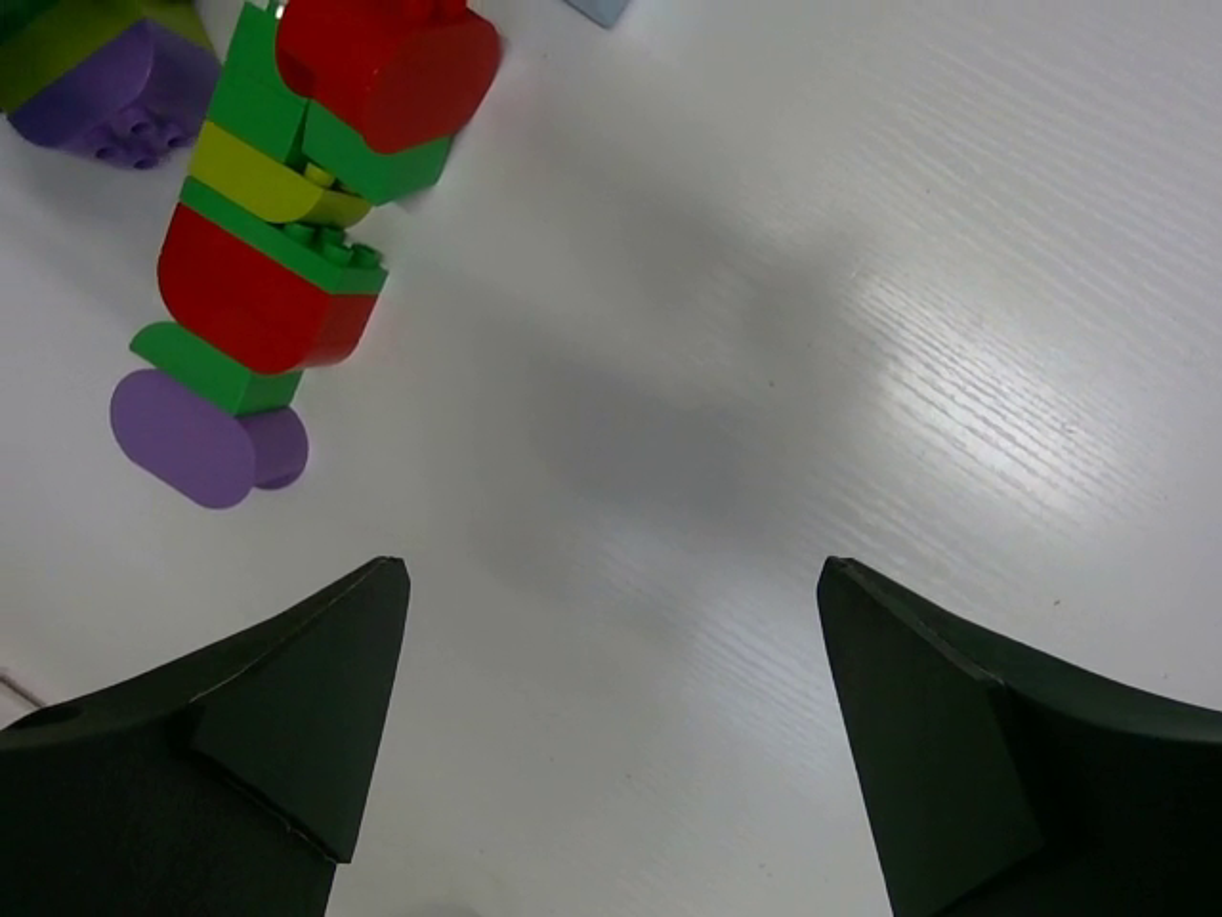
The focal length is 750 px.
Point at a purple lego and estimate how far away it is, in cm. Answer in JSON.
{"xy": [134, 100], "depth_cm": 24.3}
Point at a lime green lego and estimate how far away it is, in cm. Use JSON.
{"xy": [239, 390], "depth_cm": 26.0}
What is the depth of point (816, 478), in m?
0.254
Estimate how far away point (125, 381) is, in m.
0.270
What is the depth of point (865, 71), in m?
0.225
